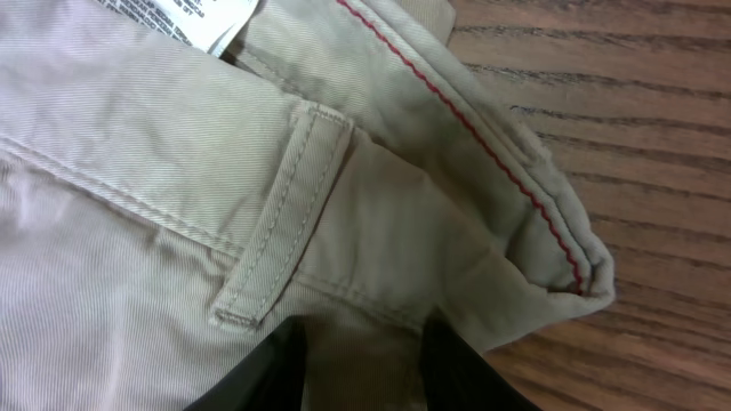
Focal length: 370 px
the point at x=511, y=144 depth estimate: 9.5 centimeters
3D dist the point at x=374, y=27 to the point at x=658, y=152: 8.3 centimeters
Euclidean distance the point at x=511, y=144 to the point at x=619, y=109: 3.3 centimeters
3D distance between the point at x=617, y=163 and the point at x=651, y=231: 2.1 centimeters
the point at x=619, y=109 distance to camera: 9.9 centimeters
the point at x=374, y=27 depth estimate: 9.8 centimeters
